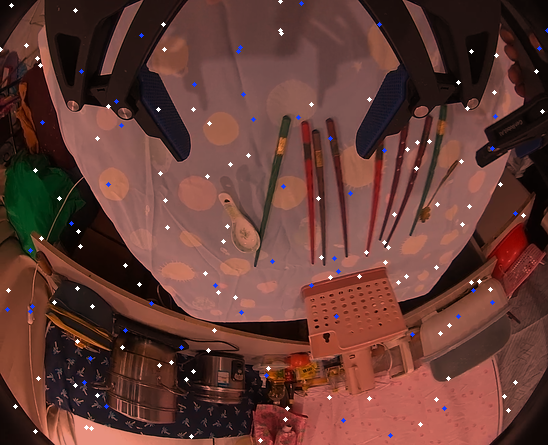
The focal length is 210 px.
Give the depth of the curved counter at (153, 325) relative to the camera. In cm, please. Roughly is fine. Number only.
57
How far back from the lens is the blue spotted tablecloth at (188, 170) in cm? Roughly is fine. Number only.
22
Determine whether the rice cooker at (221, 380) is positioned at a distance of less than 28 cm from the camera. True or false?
False
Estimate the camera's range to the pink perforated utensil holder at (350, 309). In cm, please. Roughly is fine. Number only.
35
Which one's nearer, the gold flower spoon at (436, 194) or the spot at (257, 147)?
spot at (257, 147)
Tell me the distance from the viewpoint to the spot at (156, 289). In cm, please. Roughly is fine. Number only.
55
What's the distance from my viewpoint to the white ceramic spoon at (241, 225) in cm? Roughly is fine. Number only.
28
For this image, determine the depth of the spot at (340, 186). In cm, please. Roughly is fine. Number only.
24
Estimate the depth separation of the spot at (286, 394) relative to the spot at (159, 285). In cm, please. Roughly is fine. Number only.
36
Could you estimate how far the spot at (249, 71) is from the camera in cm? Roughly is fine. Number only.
15
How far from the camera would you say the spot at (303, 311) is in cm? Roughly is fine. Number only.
48
